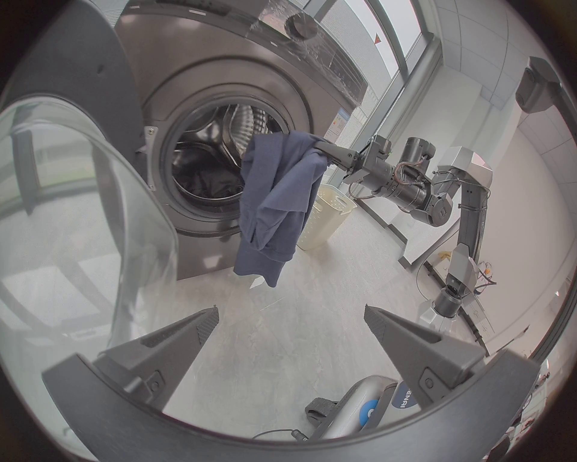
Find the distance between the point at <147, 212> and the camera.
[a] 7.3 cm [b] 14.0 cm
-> b
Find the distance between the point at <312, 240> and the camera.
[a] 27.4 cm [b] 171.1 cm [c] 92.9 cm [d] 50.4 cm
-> c
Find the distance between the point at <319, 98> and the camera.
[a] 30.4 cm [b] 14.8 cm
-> a
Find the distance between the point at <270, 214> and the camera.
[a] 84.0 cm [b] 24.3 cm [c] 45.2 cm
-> b
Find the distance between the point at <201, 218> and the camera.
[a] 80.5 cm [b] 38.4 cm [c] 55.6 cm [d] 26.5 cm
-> b
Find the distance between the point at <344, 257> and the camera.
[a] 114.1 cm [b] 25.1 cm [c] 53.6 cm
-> a
